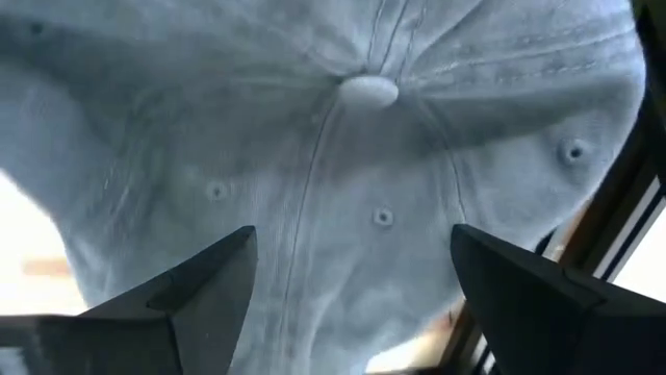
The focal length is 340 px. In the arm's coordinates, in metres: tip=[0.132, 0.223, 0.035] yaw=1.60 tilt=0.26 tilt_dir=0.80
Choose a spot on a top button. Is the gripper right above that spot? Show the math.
Top button: at (368, 92)
Spot straight below the gripper: (345, 197)
Offset right in the picture ~ 0.006 m
Offset up in the picture ~ 0.041 m
Picture right, in the arm's axes = (cos(yaw), sin(yaw)) = (cos(1.60), sin(1.60)) = (-0.029, 1.000)
Picture up, in the arm's axes = (-sin(yaw), cos(yaw)) = (-1.000, -0.029)
Move = offset right * picture right + offset up * picture up = 0.006 * (-0.029, 1.000) + 0.041 * (-1.000, -0.029) = (-0.041, 0.005) m
Target = tip + move = (0.132, 0.223) + (-0.041, 0.005) = (0.091, 0.228) m
Distance to move = sqrt((-0.041)**2 + 0.005**2) = 0.041 m
Lined up (within 0.02 m)? 0.041 >= 0.02, so no
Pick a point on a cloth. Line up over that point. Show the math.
Cloth: at (350, 124)
Spot straight below the gripper: (345, 197)
Offset right in the picture ~ 0.001 m
Offset up in the picture ~ 0.029 m
Picture right, in the arm's axes = (cos(yaw), sin(yaw)) = (cos(1.60), sin(1.60)) = (-0.029, 1.000)
Picture up, in the arm's axes = (-sin(yaw), cos(yaw)) = (-1.000, -0.029)
Move = offset right * picture right + offset up * picture up = 0.001 * (-0.029, 1.000) + 0.029 * (-1.000, -0.029) = (-0.029, 0.000) m
Target = tip + move = (0.132, 0.223) + (-0.029, 0.000) = (0.103, 0.223) m
Distance to move = sqrt((-0.029)**2 + 0.000**2) = 0.029 m
Already lined up (within 0.02 m)? 0.029 >= 0.02, so no
